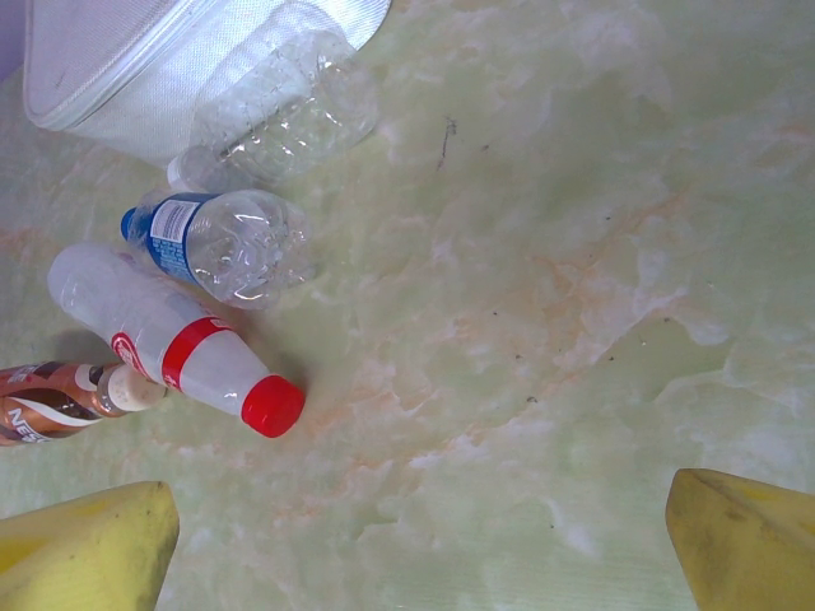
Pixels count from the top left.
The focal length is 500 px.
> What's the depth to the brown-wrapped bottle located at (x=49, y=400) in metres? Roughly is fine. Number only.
0.33
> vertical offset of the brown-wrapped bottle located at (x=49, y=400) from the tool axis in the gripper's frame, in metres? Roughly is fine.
0.12 down
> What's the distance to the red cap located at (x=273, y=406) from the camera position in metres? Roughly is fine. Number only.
0.26
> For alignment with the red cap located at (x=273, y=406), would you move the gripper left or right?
left
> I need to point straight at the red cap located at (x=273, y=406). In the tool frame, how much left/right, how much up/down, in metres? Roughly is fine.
0.07 left, 0.08 down
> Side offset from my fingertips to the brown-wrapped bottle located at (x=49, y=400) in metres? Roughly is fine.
0.25 left
